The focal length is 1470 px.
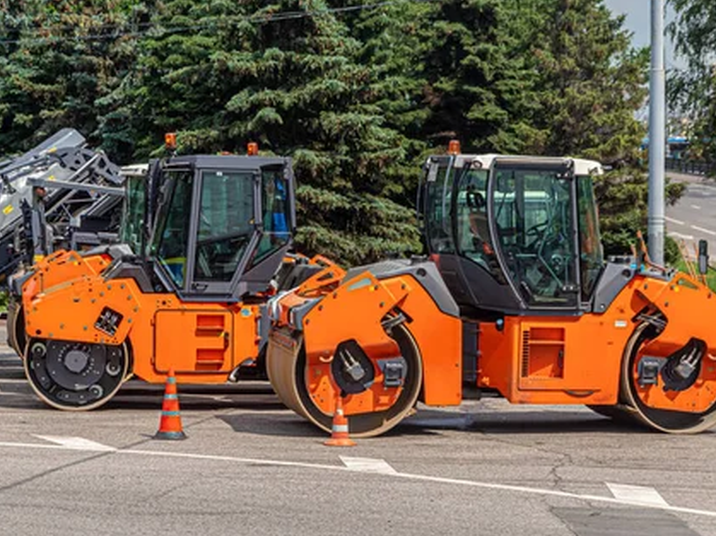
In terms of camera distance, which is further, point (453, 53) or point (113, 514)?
point (453, 53)

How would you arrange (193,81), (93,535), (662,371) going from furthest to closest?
(193,81) > (662,371) > (93,535)

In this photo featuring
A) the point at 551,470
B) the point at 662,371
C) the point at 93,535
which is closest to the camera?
the point at 93,535

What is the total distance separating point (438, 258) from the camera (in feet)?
51.7

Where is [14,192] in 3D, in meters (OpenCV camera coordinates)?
(-5.62, -1.25, 24.18)

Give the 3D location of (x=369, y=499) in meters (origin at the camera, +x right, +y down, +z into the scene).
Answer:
(0.09, 1.79, 11.37)

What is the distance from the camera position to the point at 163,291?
17446mm

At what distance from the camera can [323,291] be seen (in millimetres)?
15576

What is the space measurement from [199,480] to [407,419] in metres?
4.81

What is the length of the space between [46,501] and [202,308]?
6.35 metres

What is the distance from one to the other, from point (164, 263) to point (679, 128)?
80.3 ft

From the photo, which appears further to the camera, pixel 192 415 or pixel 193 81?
pixel 193 81

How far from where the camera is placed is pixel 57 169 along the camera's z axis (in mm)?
24858

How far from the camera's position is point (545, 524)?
10.5 metres

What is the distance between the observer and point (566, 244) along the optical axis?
15.0m

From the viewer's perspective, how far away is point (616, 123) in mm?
48781

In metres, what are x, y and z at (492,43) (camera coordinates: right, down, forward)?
(3.93, -6.55, 42.61)

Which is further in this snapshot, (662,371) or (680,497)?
(662,371)

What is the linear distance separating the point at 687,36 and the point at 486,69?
5890mm

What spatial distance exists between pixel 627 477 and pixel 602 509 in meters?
1.55

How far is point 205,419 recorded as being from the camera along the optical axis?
16.5 meters

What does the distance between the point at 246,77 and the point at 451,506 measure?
26678 mm

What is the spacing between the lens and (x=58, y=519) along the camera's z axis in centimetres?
1046
